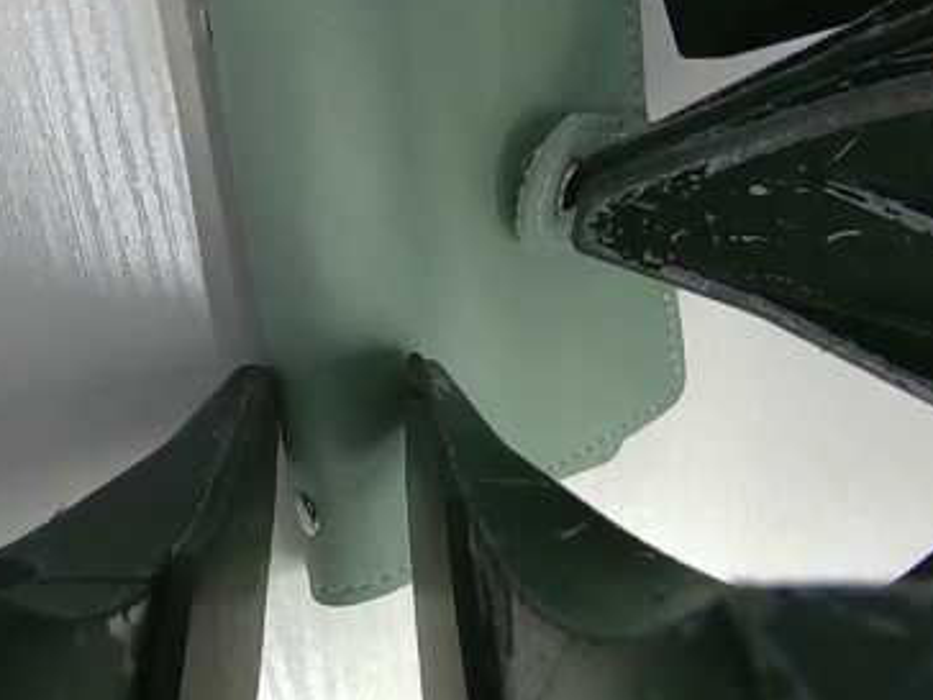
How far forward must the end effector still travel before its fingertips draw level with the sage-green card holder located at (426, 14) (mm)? 37 millimetres
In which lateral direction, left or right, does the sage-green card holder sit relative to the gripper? right
